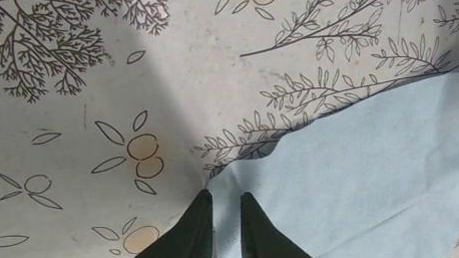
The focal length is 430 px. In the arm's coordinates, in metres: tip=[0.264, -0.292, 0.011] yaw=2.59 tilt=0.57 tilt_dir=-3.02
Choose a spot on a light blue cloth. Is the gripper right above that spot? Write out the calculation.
Light blue cloth: pixel (357, 185)
Going straight down, the gripper lands at: (221, 191)
Error right in the image ≈ 0.062 m
Error up in the image ≈ -0.016 m
Image right, in the arm's axes = (cos(yaw), sin(yaw)) = (cos(2.59), sin(2.59)) = (-0.852, 0.524)
Image up, in the arm's axes = (-sin(yaw), cos(yaw)) = (-0.524, -0.852)
Move = error right × image right + error up × image up = 0.062 × (-0.852, 0.524) + (-0.016) × (-0.524, -0.852) = (-0.044, 0.046) m
Target = tip + move = (0.264, -0.292) + (-0.044, 0.046) = (0.220, -0.246) m
Distance to move = √((-0.044)² + 0.046²) = 0.064 m
Lined up (within 0.02 m)? 0.064 ≥ 0.02, so no
